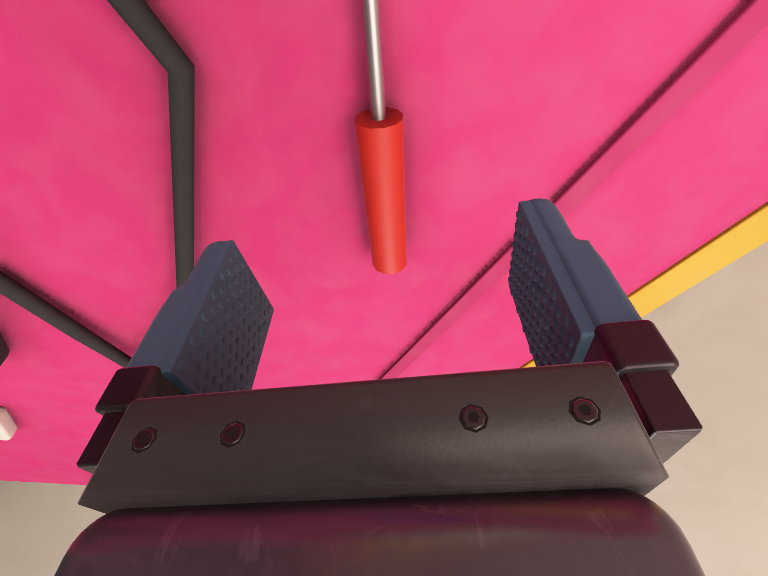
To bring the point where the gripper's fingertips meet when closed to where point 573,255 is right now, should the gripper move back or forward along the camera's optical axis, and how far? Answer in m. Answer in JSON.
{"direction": "back", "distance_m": 0.040}

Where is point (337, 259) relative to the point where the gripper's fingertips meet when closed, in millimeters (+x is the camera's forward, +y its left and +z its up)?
(214, 43, 18)

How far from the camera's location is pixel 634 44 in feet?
0.722

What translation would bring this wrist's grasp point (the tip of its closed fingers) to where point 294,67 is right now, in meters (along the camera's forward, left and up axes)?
(0.090, 0.053, 0.127)

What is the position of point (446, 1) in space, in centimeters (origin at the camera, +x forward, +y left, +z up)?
(20.0, -3.5, 16.0)

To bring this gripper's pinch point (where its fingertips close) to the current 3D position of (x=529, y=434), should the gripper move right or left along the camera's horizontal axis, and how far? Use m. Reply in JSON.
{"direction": "right", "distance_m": 0.025}

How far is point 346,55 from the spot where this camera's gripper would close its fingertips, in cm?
15.9

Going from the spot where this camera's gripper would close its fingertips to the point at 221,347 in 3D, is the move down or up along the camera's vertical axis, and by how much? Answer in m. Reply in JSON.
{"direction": "down", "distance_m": 0.027}

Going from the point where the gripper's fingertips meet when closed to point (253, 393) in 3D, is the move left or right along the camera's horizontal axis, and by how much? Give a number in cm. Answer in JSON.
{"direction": "left", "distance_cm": 2.4}

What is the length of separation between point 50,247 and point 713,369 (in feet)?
5.786

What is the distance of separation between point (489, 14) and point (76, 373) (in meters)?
0.612

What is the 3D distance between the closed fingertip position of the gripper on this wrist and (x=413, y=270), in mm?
232

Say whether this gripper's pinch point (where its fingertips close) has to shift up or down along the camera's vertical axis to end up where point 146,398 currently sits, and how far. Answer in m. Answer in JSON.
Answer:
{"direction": "down", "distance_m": 0.032}

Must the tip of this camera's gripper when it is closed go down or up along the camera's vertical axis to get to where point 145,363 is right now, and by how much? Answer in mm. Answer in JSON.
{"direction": "down", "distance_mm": 28}

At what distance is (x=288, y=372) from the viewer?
50.4cm

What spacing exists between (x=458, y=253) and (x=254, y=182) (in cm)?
19.2

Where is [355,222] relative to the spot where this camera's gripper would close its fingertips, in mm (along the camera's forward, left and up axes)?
(181, 23, 48)

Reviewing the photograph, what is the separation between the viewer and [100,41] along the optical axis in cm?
20.7

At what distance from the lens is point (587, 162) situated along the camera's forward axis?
0.279 m

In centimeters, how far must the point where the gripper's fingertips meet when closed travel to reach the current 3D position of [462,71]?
16.8
